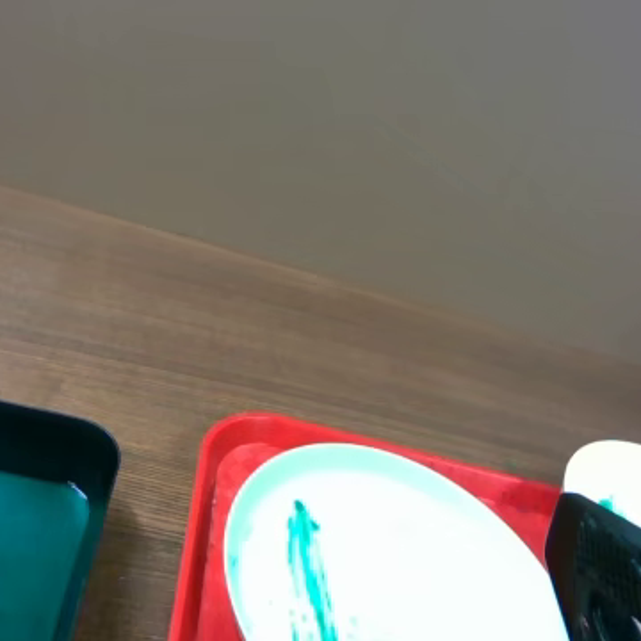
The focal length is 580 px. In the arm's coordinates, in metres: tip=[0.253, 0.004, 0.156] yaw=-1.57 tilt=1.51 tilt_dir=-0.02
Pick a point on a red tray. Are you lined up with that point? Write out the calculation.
Red tray: pixel (250, 437)
Going straight down, the gripper lands: below the picture
Error right in the picture ≈ 0.043 m
Error up in the picture ≈ 0.215 m
Picture right, in the arm's axes = (cos(yaw), sin(yaw)) = (cos(-1.57), sin(-1.57)) = (0.001, -1.000)
Picture up, in the arm's axes = (-sin(yaw), cos(yaw)) = (1.000, 0.001)
Move = error right · picture right + error up · picture up = 0.043 · (0.001, -1.000) + 0.215 · (1.000, 0.001) = (0.215, -0.043) m
Goal = tip + move = (0.253, 0.004) + (0.215, -0.043) = (0.468, -0.039) m
Length of the move = √(0.215² + (-0.043)²) = 0.219 m
Lined up (within 0.02 m)? 0.219 ≥ 0.02, so no
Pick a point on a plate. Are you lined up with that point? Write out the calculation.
Plate: pixel (373, 554)
Going straight down, the gripper lands: below the picture
Error right in the picture ≈ 0.116 m
Error up in the picture ≈ 0.146 m
Picture right, in the arm's axes = (cos(yaw), sin(yaw)) = (cos(-1.57), sin(-1.57)) = (0.001, -1.000)
Picture up, in the arm's axes = (-sin(yaw), cos(yaw)) = (1.000, 0.001)
Move = error right · picture right + error up · picture up = 0.116 · (0.001, -1.000) + 0.146 · (1.000, 0.001) = (0.146, -0.116) m
Goal = tip + move = (0.253, 0.004) + (0.146, -0.116) = (0.399, -0.112) m
Length of the move = √(0.146² + (-0.116)²) = 0.186 m
Lined up (within 0.02 m)? 0.186 ≥ 0.02, so no
